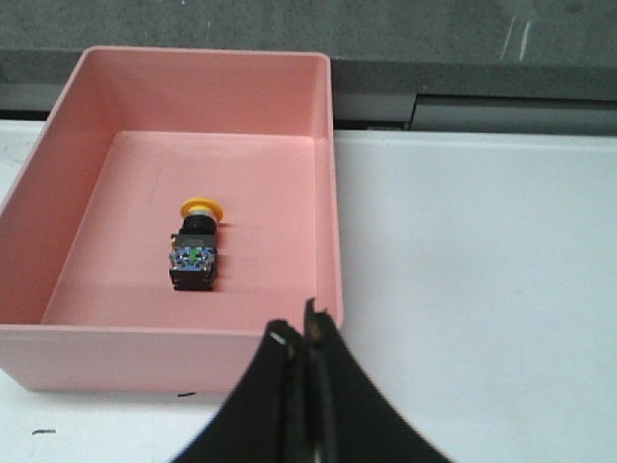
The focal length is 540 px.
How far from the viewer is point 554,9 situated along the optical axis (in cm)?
63.1

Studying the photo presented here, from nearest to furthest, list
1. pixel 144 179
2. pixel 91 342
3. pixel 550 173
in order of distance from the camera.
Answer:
1. pixel 91 342
2. pixel 144 179
3. pixel 550 173

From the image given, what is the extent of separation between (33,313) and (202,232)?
0.14 meters

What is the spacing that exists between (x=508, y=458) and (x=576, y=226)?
24.8 centimetres

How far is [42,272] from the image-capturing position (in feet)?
1.41

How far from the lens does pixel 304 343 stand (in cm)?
9.9

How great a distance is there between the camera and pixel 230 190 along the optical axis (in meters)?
0.54

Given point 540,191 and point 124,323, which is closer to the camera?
point 124,323

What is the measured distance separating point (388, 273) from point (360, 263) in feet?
0.09

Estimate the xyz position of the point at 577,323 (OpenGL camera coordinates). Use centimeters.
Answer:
(22.0, -7.5, -45.7)

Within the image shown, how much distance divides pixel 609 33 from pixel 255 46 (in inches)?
15.21

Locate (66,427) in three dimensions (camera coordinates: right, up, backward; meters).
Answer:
(-0.168, -0.136, -0.380)

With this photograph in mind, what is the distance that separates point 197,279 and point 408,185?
9.43 inches

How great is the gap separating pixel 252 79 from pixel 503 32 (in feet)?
0.91

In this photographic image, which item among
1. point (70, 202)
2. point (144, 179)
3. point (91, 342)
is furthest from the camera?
point (144, 179)

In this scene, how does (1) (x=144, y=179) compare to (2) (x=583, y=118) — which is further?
(2) (x=583, y=118)

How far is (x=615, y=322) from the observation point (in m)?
0.46

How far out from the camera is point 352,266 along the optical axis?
0.48 m

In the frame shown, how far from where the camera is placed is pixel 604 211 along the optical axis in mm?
544

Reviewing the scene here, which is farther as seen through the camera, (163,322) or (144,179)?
(144,179)

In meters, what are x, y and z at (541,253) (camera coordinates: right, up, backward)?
(0.212, -0.020, -0.505)

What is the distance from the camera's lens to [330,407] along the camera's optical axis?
7.9cm

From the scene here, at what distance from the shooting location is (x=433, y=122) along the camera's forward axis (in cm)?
61.4
